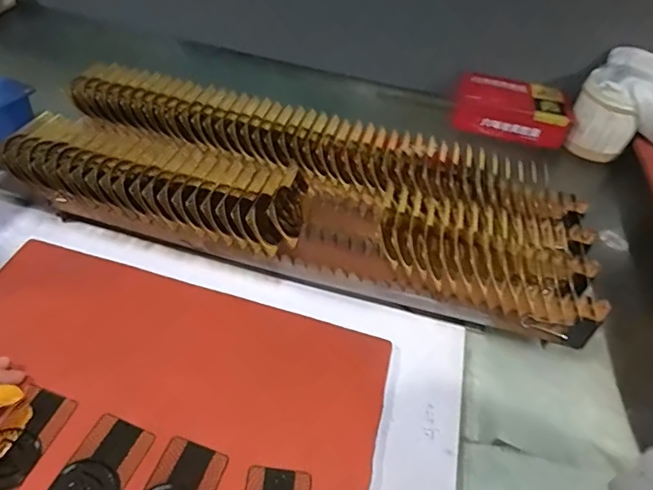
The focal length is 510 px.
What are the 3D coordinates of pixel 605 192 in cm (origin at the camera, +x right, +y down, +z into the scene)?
(45.9, -8.6, 85.4)

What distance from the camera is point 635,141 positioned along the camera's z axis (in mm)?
799

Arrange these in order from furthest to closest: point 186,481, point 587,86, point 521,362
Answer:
1. point 587,86
2. point 521,362
3. point 186,481

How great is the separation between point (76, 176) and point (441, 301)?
1.238 feet

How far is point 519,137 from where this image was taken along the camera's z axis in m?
0.829

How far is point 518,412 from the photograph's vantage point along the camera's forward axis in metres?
0.485

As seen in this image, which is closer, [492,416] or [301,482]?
[301,482]

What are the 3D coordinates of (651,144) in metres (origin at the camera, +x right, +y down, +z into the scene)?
(0.496, -0.154, 0.795)

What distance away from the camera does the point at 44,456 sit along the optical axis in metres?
0.379

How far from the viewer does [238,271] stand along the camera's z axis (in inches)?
21.71

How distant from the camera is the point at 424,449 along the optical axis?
0.435m

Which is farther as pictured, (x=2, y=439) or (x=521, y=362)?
(x=521, y=362)

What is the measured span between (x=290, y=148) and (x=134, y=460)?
1.097ft

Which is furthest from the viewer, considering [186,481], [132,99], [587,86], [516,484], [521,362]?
[587,86]

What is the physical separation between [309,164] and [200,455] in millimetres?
320

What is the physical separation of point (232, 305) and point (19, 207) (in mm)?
312

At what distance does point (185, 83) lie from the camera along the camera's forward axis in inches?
24.67

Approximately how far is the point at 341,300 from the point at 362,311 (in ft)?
0.083

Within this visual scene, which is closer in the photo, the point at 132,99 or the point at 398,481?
the point at 398,481

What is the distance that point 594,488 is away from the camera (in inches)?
17.29

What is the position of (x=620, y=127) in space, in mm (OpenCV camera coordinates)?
(438, -175, 775)

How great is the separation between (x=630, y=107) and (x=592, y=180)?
143 mm

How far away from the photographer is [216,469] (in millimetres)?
392
